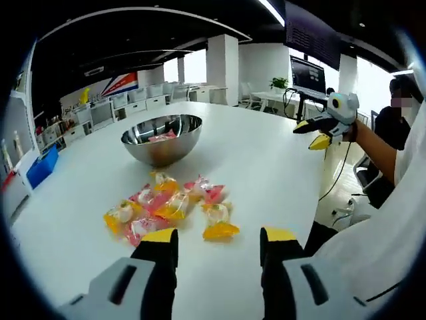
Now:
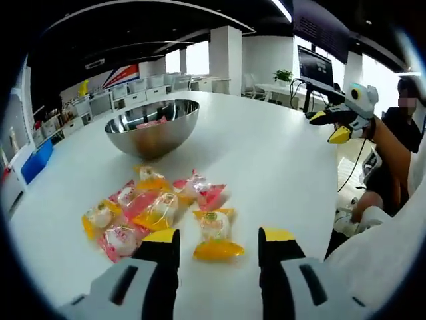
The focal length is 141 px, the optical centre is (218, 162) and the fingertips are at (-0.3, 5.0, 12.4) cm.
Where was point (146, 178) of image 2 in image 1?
[161, 181]
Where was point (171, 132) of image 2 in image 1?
[180, 145]
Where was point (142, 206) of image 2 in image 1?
[160, 202]
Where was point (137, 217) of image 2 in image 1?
[157, 210]
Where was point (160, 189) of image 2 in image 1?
[173, 189]
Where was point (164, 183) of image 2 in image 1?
[176, 185]
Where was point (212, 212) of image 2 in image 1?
[215, 204]
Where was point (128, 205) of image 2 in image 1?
[149, 202]
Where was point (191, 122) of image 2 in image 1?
[195, 135]
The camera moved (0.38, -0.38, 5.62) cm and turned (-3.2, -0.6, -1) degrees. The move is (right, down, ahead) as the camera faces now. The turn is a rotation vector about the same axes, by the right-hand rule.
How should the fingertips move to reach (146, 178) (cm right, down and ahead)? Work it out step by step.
Same point in image 1: (161, 181)
Lens distortion: too large to triangulate
Depth by eye ≈ 18.0 cm
Right of the camera ≈ -10.1 cm
Down from the camera ≈ 2.3 cm
From the fingertips = (right, down, depth) - fingertips = (-10.1, 2.3, 18.0) - (-0.3, 5.0, 12.4) = (-9.8, -2.7, 5.6) cm
Is that point where the fingertips would close? no
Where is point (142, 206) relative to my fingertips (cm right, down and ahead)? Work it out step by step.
Same point in image 1: (160, 202)
Lens distortion: too large to triangulate
Depth by eye ≈ 14.6 cm
Right of the camera ≈ -9.2 cm
Down from the camera ≈ 5.3 cm
From the fingertips = (right, down, depth) - fingertips = (-9.2, 5.3, 14.6) - (-0.3, 5.0, 12.4) = (-8.9, 0.3, 2.2) cm
Is that point where the fingertips would close? no
